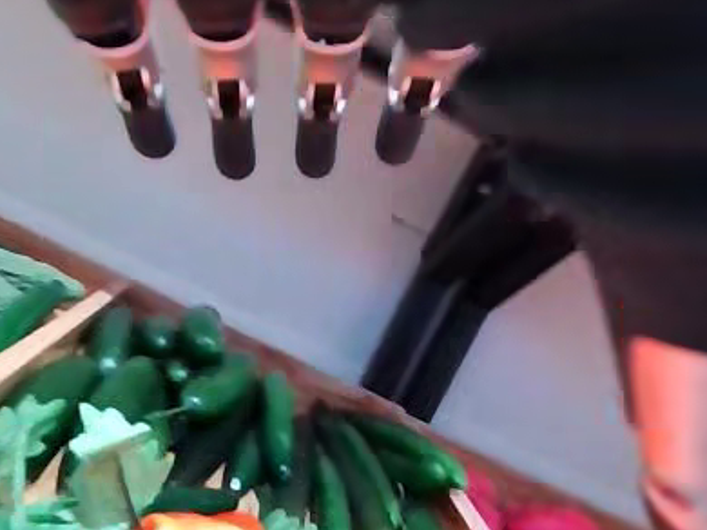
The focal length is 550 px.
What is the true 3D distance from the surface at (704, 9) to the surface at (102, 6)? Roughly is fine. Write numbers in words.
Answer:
seventy-four millimetres
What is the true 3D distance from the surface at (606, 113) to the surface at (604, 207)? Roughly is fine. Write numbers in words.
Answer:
thirteen millimetres
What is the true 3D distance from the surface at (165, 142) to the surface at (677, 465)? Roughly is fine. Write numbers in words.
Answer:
one hundred fifty-two millimetres
